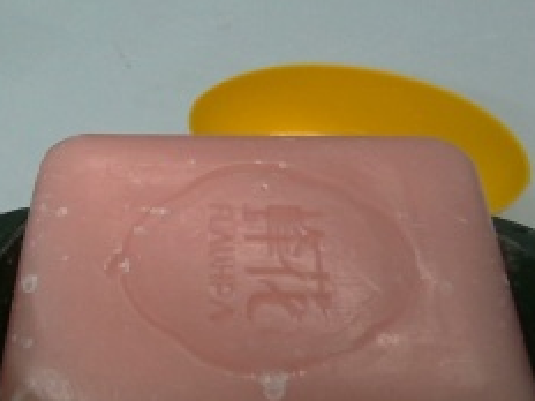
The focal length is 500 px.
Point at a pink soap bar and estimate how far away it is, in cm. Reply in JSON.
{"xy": [264, 316], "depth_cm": 7.1}
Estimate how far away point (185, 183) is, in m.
0.082
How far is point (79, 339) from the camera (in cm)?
7.0
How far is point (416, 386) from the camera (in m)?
0.067
